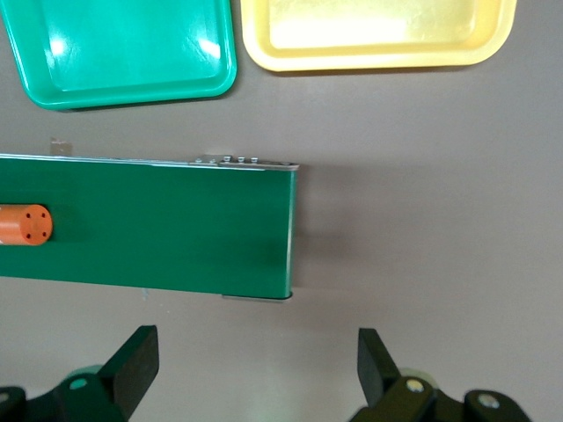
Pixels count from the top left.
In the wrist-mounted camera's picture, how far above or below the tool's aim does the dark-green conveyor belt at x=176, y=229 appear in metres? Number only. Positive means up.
0.017
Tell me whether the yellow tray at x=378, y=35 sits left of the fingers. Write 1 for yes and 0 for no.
0
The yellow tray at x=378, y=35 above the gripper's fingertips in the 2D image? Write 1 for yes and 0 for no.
1
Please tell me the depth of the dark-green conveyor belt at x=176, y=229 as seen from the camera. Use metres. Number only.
0.376
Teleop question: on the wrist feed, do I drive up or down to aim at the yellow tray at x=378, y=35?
up
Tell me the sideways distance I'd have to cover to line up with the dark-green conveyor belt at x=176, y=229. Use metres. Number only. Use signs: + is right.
-0.106
